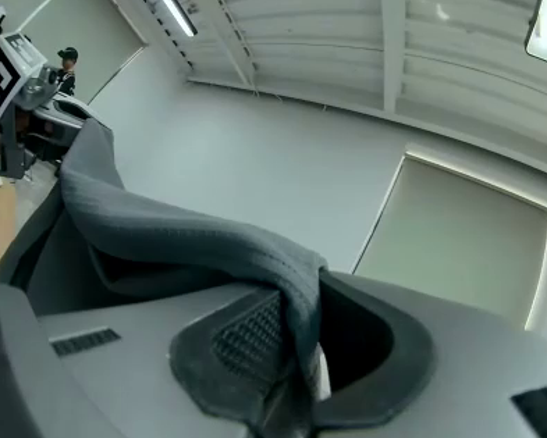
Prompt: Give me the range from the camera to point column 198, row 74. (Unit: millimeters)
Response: 3253 mm.

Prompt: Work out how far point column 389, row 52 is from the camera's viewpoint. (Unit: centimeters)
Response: 99.5 cm.

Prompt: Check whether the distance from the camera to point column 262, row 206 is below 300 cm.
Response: Yep.

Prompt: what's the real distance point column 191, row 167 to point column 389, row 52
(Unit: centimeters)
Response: 259.5 cm.

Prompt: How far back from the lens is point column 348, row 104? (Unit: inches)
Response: 68.9 in.

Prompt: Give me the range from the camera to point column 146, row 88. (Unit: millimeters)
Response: 3115 mm.

